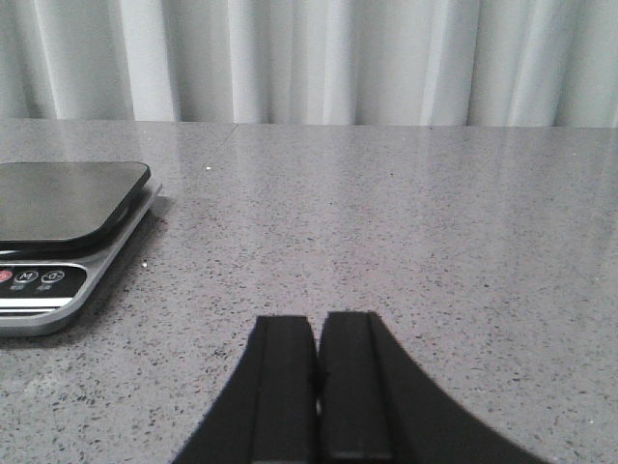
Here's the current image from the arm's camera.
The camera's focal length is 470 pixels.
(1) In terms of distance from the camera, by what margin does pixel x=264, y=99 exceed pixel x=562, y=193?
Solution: about 10 inches
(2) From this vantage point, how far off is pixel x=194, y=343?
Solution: about 10 inches
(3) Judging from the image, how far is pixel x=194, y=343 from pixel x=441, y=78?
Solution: about 21 inches
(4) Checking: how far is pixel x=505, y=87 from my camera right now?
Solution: about 27 inches
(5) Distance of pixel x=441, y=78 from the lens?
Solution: about 26 inches
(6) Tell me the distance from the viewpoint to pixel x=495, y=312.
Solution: about 11 inches
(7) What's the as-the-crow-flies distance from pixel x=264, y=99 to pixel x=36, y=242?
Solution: about 18 inches
